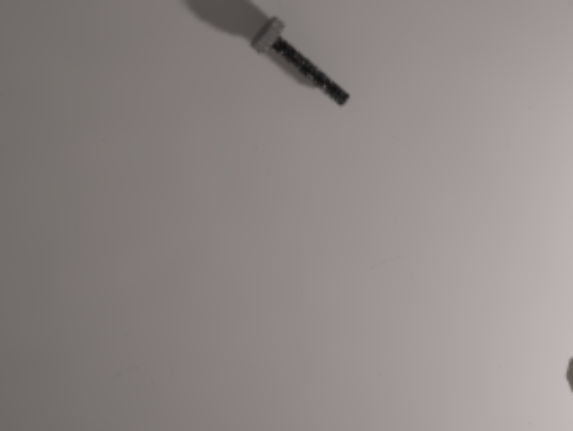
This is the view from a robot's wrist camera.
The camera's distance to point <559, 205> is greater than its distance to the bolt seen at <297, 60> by 6.3 centimeters.
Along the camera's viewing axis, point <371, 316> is 42.6 centimeters out.
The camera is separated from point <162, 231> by 38.9 centimeters.
